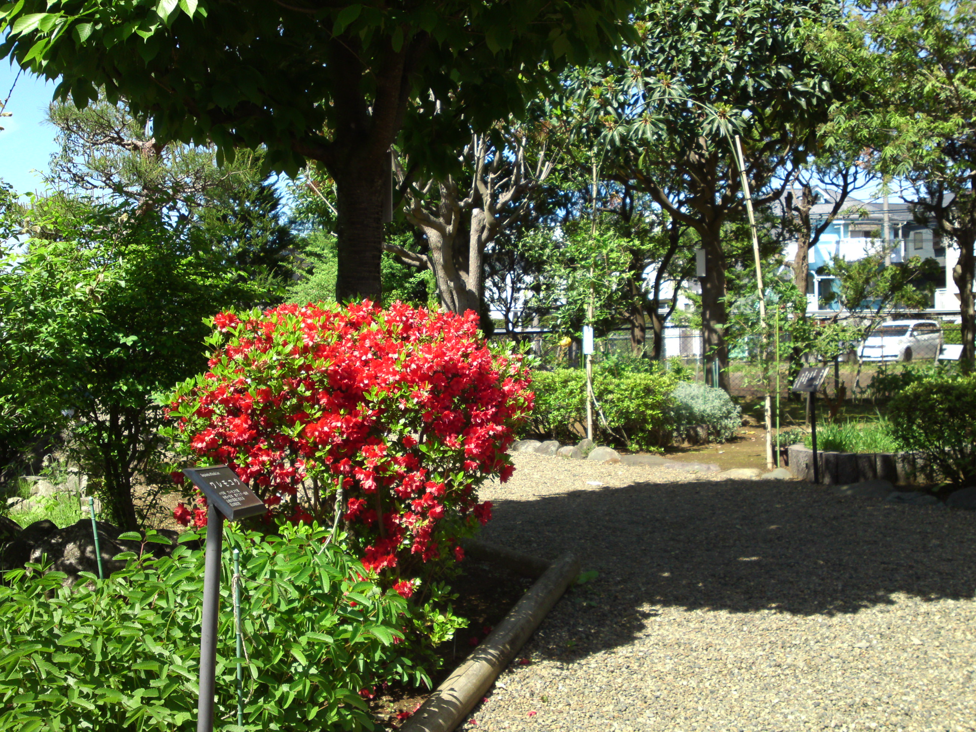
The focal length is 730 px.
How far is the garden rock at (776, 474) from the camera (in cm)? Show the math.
Edges: (760, 476), (793, 476)
Actual size: about 36.0 cm
Size in pixels = 793 - 760 = 33 px
Depth = focal length * actual size / size in pixels = 730 * 36.0 / 33 = 796.4 cm
